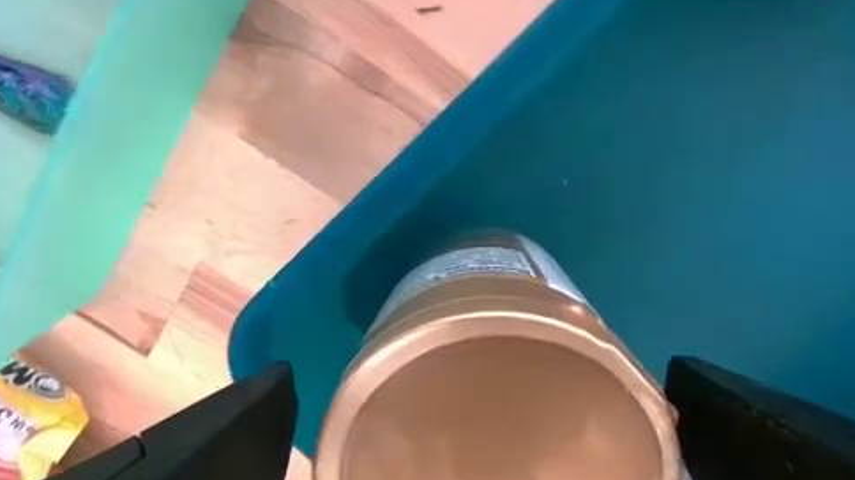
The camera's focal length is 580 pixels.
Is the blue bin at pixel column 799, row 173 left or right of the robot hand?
Pretty sure it's right.
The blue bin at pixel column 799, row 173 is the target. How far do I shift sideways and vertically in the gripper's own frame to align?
It's 10 cm to the right and 3 cm up in the gripper's frame.
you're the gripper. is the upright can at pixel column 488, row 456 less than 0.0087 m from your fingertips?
no
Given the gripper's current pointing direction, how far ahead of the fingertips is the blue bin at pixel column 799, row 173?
Something like 9 cm.
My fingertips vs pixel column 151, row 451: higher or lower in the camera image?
The fingertips are higher in the camera image.
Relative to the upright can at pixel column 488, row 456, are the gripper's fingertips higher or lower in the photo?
In the photo, the gripper's fingertips appear higher than the upright can at pixel column 488, row 456.
